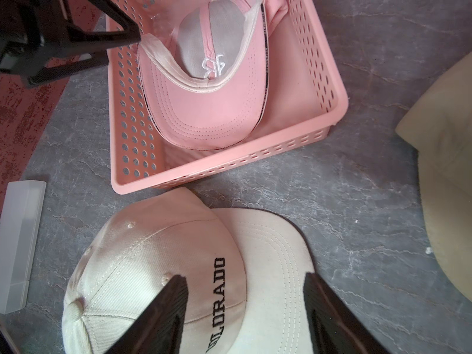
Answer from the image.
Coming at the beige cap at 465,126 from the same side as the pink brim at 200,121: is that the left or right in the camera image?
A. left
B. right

A. left

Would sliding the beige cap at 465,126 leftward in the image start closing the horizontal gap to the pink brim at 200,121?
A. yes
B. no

A. yes

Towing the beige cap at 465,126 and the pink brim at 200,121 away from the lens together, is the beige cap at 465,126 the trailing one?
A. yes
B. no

A. yes

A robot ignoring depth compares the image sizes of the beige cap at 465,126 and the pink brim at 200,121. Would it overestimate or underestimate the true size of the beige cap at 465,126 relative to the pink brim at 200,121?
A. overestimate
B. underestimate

A. overestimate

